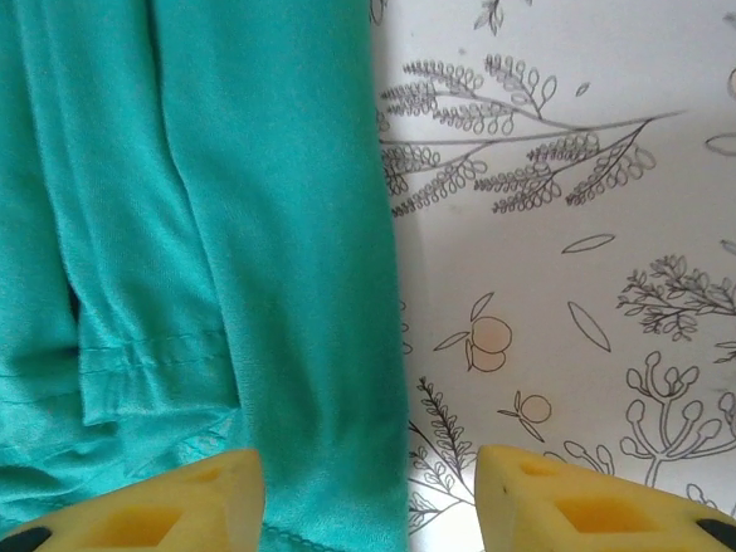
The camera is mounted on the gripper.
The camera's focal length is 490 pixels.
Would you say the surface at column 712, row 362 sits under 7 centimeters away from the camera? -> no
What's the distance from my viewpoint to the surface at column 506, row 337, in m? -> 0.115
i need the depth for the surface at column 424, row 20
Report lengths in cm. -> 11.2
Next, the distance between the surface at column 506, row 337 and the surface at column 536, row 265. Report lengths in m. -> 0.018
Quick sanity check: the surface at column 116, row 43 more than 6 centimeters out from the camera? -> yes
